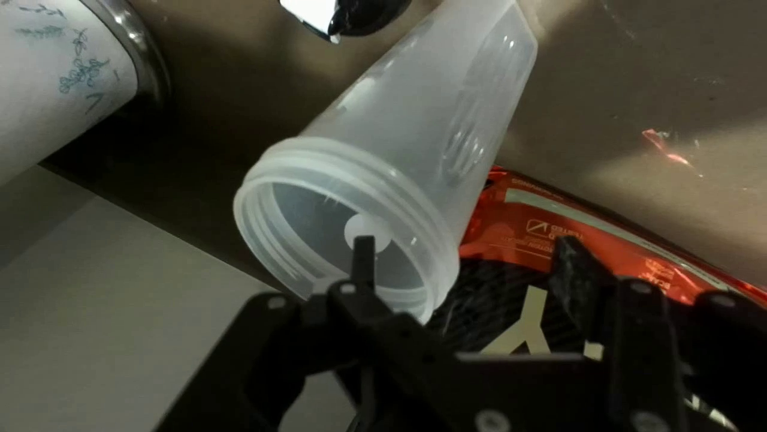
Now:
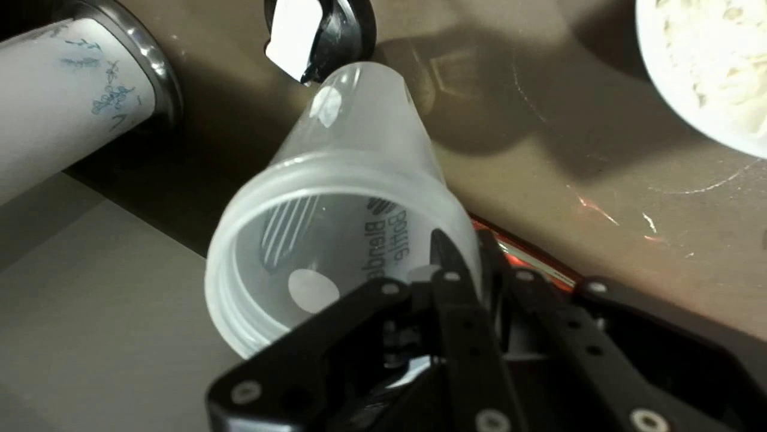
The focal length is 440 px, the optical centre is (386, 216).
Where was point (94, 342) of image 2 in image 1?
[86, 361]
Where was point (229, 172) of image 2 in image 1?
[231, 156]
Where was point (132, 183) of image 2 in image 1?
[123, 176]
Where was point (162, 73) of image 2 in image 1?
[141, 44]
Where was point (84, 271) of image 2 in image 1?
[72, 279]
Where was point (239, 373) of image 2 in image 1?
on the gripper
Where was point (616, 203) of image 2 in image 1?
[734, 145]
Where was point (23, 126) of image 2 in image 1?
out of view
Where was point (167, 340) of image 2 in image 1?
[170, 354]
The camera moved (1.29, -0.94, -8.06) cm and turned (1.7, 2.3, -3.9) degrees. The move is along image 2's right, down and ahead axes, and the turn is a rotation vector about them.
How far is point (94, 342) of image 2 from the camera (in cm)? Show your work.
Same point in image 1: (86, 361)
Lens distortion: small
Without the rotation = (86, 361) rotated by (-1.7, -2.3, 3.9) degrees = (46, 358)
Disparity in x = 46 - 94 = -48 px
Pixels from centre = 46 - 386 = -340 px
Depth = (focal length * move right - pixels from centre * move ahead) / disparity = (440 * 1.29 - (-340) * (-8.06)) / (-48) = (567.6 - 2740.4) / (-48) = -2172.8 / (-48) = 45.3 cm
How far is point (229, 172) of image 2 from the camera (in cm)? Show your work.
Same point in image 1: (231, 156)
Lens distortion: small
Without the rotation = (231, 156) rotated by (-1.7, -2.3, 3.9) degrees = (216, 157)
Disparity in y = 157 - 172 = -15 px
Pixels from centre = 157 - 216 = -59 px
Depth = (focal length * move down - pixels from centre * move ahead) / disparity = (440 * (-0.94) - (-59) * (-8.06)) / (-15) = (-413.6 - 475.54) / (-15) = -889.14 / (-15) = 59.3 cm
